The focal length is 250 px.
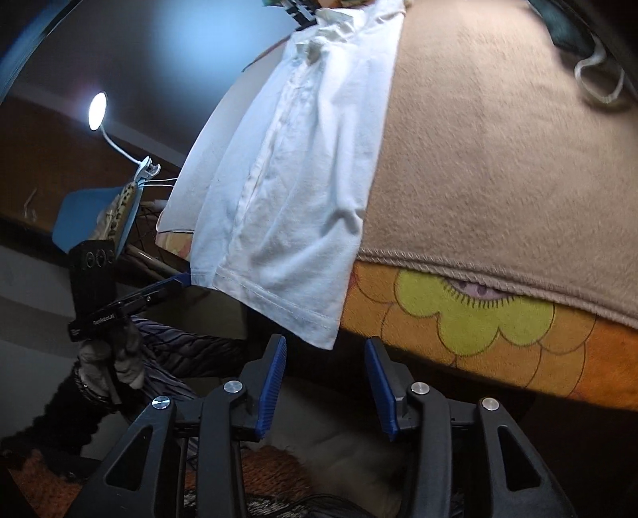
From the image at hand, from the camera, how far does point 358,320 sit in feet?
0.438

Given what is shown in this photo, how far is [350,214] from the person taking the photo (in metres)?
0.146

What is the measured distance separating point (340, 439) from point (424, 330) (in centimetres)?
31.1

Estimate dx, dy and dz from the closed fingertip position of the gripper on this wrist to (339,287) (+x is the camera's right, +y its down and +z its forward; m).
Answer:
(0.009, -0.030, 0.012)

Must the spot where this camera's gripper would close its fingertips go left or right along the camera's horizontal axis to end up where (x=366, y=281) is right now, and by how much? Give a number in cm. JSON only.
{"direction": "right", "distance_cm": 2.4}

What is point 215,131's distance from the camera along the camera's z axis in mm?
404

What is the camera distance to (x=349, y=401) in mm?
370

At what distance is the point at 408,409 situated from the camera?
0.069 meters

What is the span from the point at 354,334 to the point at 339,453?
29.0cm

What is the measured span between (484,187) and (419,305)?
3.06 inches

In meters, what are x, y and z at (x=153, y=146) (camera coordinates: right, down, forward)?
(-1.134, -0.878, 1.197)

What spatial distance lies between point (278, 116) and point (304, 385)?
0.430 m

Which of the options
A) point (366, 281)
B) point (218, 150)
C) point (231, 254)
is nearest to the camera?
point (366, 281)

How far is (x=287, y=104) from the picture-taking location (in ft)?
0.836

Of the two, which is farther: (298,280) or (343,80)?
(343,80)

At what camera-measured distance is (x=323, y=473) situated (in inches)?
10.79

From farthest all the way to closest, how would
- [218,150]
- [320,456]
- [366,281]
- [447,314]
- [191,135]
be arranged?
[191,135]
[218,150]
[320,456]
[366,281]
[447,314]

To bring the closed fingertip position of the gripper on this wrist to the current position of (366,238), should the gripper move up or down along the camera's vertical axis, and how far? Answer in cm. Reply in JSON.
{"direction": "up", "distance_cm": 6.0}

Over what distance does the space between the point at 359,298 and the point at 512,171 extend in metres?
0.121

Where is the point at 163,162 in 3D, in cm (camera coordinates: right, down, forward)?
(-108.4, -77.6, 129.4)

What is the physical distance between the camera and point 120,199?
57.4cm

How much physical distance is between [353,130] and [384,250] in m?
0.108

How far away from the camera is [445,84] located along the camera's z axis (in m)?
0.130

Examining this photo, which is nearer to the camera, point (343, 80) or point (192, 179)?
point (343, 80)

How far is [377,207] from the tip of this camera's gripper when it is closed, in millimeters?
89

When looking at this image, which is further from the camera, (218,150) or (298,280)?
(218,150)

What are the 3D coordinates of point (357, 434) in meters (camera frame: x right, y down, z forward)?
(0.056, 0.247, 0.323)
